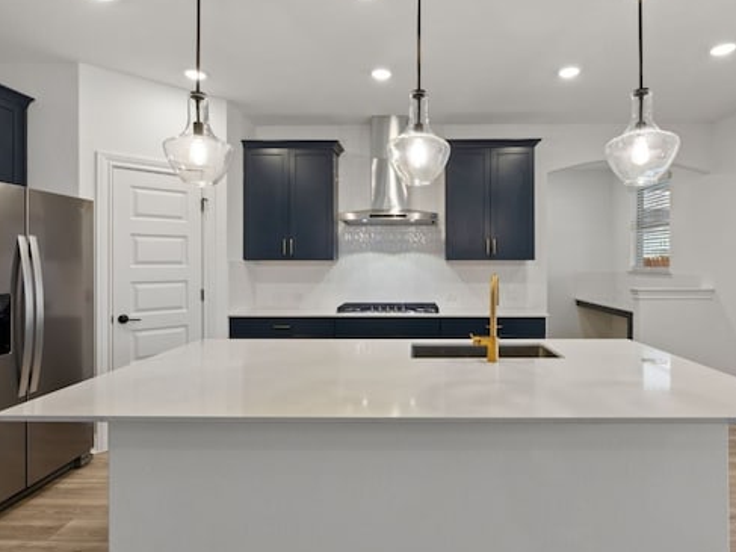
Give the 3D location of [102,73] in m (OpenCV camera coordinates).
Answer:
(-1.83, -1.40, 3.64)

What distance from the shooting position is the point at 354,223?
4.85 metres

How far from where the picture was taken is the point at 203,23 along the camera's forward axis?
2.89 m

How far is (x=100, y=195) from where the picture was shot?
11.9ft

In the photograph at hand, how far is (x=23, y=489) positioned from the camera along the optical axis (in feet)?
9.52

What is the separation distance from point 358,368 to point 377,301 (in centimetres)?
276

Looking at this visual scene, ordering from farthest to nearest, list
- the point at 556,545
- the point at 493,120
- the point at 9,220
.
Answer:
the point at 493,120 > the point at 9,220 > the point at 556,545

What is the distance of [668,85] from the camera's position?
11.9 ft

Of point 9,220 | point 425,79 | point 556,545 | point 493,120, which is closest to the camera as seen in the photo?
point 556,545

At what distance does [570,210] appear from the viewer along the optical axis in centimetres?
637

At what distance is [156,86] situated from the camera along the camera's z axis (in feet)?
12.6

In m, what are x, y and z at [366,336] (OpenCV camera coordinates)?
(0.00, 0.51, 4.28)

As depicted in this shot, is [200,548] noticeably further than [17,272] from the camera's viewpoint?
No

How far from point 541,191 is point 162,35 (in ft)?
11.0

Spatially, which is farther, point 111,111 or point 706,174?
point 706,174

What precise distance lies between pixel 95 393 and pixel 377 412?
3.13ft

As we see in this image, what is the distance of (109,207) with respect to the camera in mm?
3667

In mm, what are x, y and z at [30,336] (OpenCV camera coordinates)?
(-1810, 325, 2906)

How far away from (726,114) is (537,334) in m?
2.64

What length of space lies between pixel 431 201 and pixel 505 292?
1114 millimetres

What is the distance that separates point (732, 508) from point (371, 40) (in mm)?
3300

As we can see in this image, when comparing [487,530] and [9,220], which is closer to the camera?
[487,530]

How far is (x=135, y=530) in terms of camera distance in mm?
1859
